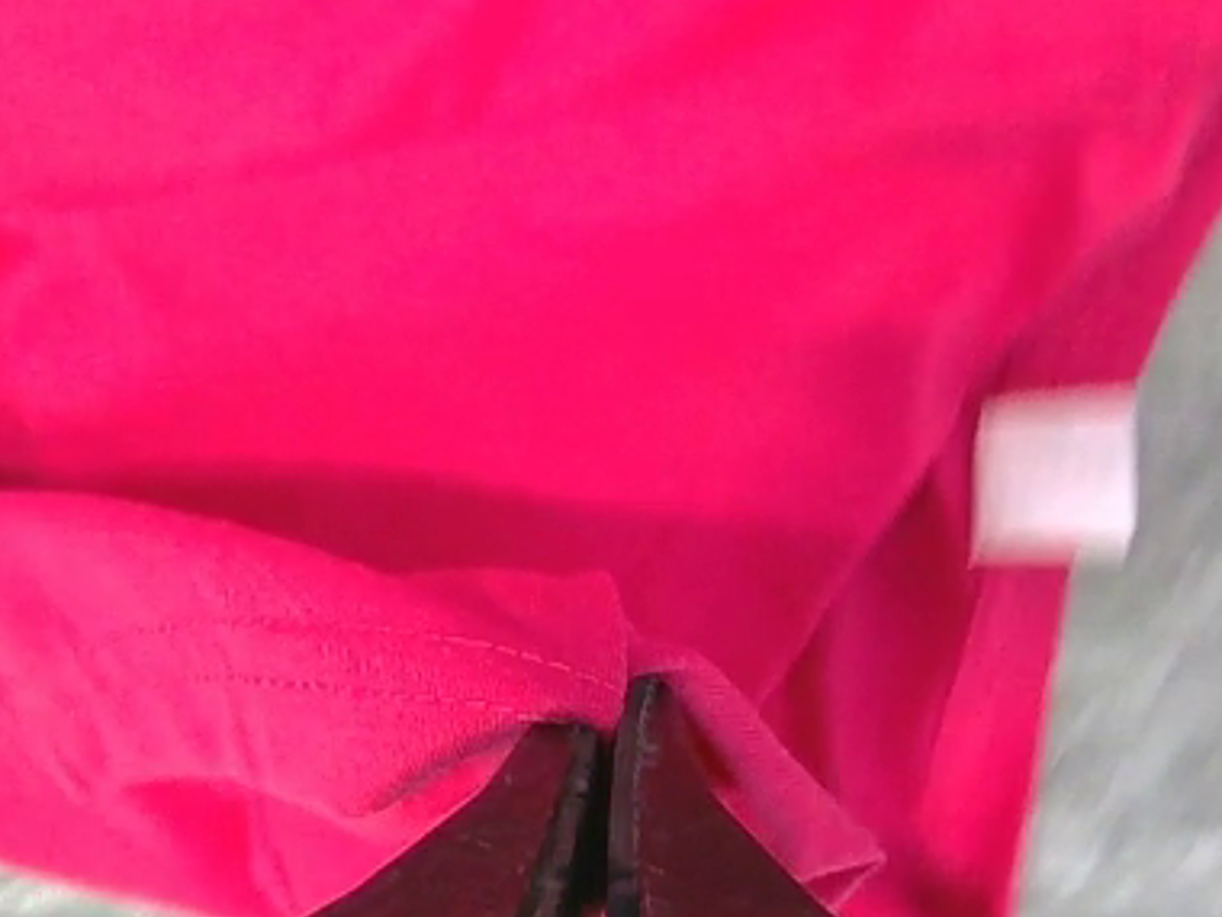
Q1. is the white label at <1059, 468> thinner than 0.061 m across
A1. yes

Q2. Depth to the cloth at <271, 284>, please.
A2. 21.0 cm

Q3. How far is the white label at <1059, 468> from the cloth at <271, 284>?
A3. 14.1 cm

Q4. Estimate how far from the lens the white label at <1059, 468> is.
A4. 22.9 cm

